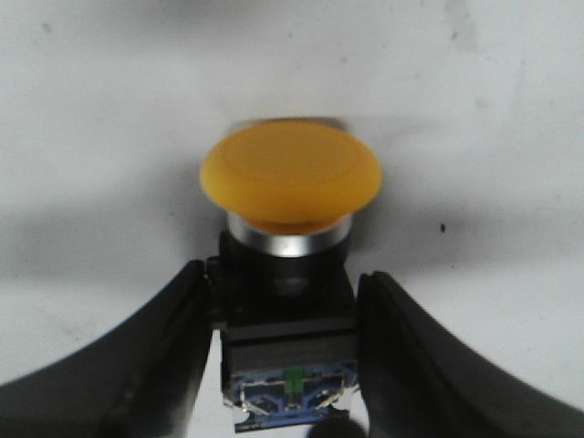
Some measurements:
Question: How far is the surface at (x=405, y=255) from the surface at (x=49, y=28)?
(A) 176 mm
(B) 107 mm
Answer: (B) 107 mm

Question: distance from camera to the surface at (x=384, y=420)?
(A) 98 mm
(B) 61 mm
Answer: (A) 98 mm

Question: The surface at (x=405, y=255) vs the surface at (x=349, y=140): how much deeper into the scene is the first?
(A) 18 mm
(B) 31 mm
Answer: (B) 31 mm

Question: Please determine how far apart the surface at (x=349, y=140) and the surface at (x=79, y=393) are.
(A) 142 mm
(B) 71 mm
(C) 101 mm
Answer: (B) 71 mm

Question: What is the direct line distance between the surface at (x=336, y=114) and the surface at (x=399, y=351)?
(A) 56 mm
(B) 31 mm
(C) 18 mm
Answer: (A) 56 mm

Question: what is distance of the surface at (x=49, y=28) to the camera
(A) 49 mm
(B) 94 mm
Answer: (B) 94 mm

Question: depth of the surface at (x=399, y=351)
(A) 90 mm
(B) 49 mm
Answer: (A) 90 mm

